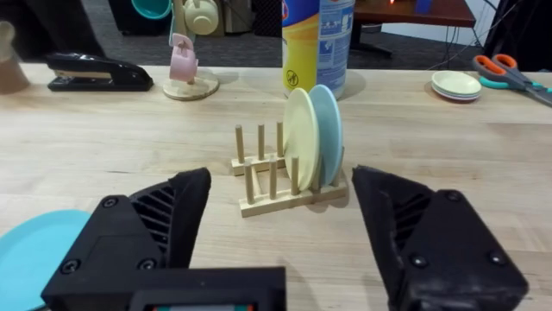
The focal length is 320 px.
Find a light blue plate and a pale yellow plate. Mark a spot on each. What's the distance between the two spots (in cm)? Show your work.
Light blue plate: at (326, 111), depth: about 32.9 cm
Pale yellow plate: at (302, 139), depth: about 34.4 cm
Gap across the image: about 3.8 cm
Depth gap = 34.4 - 32.9 = 1.5 cm
Straight-line distance = sqrt(gap across the image^2 + depth gap^2) = sqrt(3.8^2 + 1.5^2) = 4.1 cm
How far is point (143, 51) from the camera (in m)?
2.895
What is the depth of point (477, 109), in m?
0.517
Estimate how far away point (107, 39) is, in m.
3.133
